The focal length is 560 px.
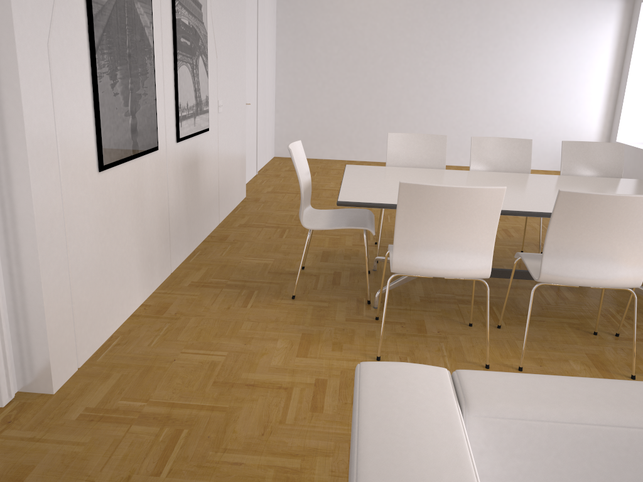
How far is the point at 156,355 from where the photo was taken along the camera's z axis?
9.07ft

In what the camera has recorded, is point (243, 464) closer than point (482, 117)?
Yes

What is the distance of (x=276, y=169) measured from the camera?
788 cm

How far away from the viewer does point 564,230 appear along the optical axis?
2.55 m

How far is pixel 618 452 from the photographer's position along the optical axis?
36.8 inches

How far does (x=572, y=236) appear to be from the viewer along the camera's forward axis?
2.56 m

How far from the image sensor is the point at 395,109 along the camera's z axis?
8664 millimetres

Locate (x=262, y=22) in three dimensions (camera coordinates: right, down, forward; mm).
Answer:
(-785, -2742, 7369)

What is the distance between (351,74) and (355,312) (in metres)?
5.98

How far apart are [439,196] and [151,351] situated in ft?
5.28

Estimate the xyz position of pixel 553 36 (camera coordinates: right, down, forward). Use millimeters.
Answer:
(3414, -2845, 8192)

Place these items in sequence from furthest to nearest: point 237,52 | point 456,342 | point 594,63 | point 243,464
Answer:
point 594,63 → point 237,52 → point 456,342 → point 243,464

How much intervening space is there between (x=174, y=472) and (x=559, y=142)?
26.7 feet

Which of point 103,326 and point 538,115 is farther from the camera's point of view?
point 538,115

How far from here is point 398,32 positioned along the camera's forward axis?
8.35 m

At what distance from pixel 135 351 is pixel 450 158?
6.92m

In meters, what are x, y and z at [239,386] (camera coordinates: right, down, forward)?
(-0.37, 0.71, 2.52)

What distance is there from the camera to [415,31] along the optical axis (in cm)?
833

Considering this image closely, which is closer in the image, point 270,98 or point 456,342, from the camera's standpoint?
point 456,342

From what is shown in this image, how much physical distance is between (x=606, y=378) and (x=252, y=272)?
2267mm

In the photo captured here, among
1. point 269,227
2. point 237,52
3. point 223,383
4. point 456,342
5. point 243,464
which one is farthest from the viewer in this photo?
point 237,52

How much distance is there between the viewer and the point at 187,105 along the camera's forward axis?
12.9ft

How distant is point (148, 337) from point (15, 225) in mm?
987
